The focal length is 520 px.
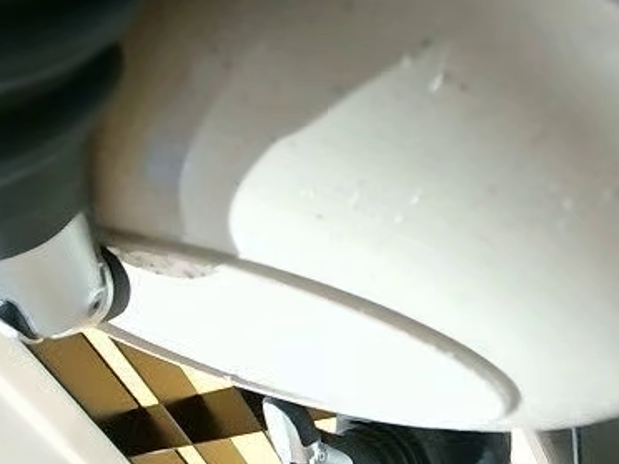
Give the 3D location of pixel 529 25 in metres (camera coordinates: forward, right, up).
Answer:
(0.071, 0.026, 0.025)

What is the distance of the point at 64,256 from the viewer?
84 millimetres

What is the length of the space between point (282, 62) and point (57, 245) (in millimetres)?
47

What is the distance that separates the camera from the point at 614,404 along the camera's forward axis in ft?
0.351

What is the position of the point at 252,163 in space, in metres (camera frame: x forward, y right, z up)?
(0.077, -0.008, 0.010)

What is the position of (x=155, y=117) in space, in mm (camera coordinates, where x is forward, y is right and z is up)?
(74, -22, 17)

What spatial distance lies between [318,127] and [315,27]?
13mm

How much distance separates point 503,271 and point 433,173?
2.0 centimetres

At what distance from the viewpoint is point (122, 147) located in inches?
3.03

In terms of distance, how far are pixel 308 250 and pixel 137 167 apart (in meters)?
0.030

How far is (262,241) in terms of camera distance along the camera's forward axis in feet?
0.276

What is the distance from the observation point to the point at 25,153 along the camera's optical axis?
0.062 m

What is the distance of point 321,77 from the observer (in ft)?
0.232

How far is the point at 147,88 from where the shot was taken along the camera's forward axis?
0.072 m

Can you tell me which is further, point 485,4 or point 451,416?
point 451,416

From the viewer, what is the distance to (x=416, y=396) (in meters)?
0.125

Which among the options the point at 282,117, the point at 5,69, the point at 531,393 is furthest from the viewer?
the point at 531,393

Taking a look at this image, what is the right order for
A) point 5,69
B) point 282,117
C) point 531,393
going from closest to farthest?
point 5,69
point 282,117
point 531,393

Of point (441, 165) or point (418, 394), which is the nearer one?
point (441, 165)

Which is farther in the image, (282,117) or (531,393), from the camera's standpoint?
(531,393)

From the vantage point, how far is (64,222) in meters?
0.079

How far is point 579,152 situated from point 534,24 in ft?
0.059
